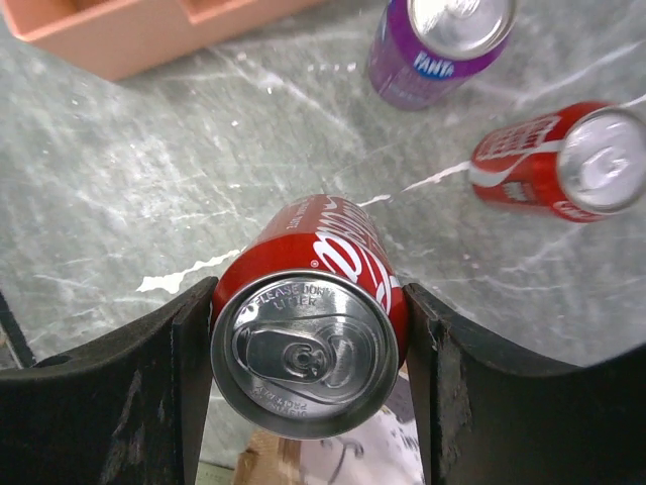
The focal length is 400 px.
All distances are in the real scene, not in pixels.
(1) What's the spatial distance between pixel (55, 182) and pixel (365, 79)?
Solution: about 25.2 cm
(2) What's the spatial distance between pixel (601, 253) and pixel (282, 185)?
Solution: about 26.7 cm
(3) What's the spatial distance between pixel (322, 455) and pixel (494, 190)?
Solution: about 19.4 cm
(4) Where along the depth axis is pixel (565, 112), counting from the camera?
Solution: about 20.7 cm
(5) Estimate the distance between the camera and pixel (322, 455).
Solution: about 18.8 cm
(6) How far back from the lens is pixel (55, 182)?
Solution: about 30.4 cm
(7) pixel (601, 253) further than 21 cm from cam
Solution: yes
